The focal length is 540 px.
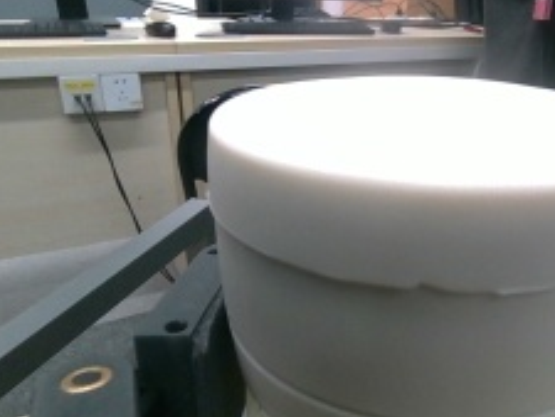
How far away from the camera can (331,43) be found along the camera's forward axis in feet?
4.982

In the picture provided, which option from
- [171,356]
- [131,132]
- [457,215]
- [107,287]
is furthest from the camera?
[131,132]

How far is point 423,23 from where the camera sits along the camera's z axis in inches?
70.25

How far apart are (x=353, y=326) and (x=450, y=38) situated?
1695 millimetres

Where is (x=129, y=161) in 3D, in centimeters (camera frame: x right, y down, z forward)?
(-37.3, -11.8, 145.5)

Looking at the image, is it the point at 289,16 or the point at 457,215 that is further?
the point at 289,16

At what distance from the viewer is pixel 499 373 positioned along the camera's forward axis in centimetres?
5.6

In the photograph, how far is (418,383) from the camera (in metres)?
0.057

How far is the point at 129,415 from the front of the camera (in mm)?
63

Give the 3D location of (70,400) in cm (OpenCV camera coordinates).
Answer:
(-2.4, 2.3, 6.6)

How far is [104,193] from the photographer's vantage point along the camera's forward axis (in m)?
1.470

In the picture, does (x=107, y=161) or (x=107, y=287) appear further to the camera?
(x=107, y=161)

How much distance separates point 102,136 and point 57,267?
1.181 feet

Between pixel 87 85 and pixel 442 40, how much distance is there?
3.235 feet

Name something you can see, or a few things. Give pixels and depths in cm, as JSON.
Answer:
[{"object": "lid", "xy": [442, 191], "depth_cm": 5.0}]

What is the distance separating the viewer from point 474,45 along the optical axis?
1610mm

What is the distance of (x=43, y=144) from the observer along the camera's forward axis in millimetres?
1383
